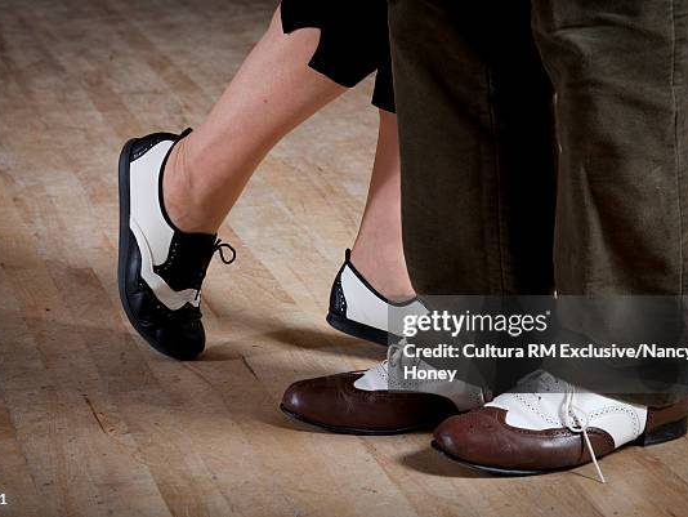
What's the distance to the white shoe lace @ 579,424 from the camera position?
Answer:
Roughly 2.277 m
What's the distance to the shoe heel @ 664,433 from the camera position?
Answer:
Roughly 2.344 m
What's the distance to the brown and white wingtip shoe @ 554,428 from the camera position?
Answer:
Roughly 2.275 m
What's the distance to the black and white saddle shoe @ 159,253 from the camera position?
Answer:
Roughly 2.630 m
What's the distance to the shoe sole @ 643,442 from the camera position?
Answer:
Roughly 2.334 m
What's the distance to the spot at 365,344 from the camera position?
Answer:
Roughly 2.666 m
